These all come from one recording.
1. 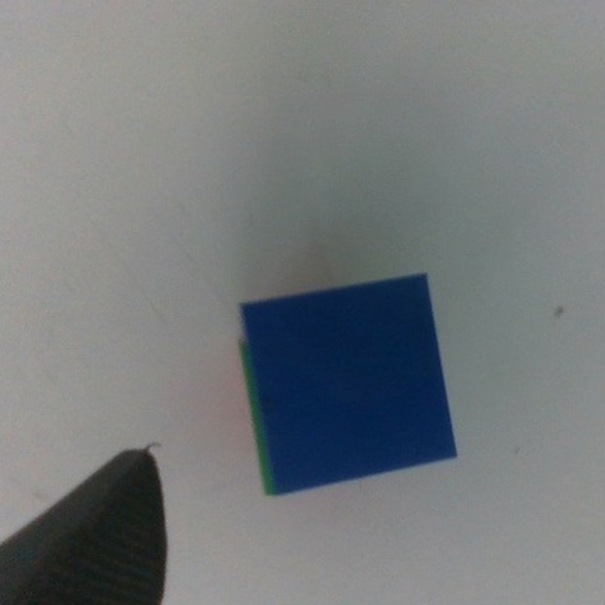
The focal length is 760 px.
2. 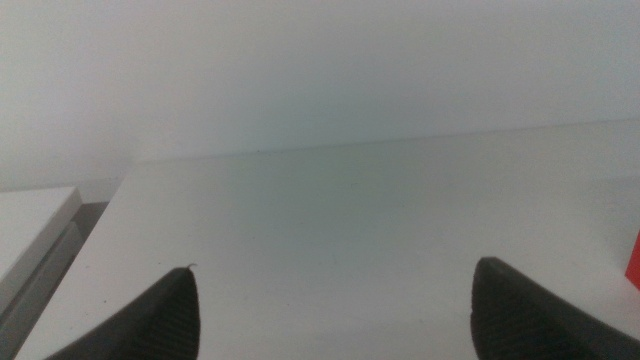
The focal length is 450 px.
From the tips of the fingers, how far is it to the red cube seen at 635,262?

Approximately 35.1 cm

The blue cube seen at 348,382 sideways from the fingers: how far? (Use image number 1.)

Left: 0.9 cm

